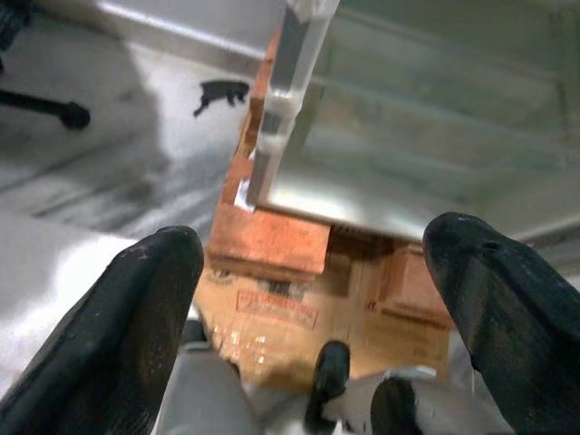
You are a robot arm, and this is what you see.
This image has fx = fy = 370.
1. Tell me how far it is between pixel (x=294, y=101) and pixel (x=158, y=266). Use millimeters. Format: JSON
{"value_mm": 285}
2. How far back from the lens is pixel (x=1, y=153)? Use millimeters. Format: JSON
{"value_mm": 809}
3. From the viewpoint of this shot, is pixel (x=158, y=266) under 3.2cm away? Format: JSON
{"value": false}
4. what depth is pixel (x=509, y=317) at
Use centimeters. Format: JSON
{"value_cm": 6.7}
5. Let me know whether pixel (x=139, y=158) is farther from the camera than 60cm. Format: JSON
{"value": true}
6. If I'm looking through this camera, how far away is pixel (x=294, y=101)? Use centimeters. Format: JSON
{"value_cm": 33.1}
